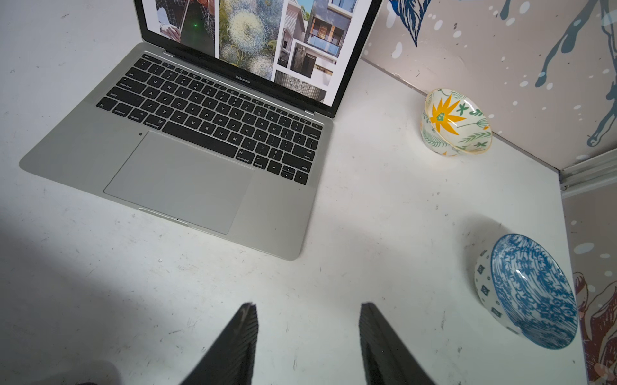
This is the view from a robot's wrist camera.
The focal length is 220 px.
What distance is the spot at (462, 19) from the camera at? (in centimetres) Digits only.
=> 37.9
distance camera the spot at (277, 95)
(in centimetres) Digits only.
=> 34.4
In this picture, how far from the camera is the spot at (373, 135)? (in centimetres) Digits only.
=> 36.8
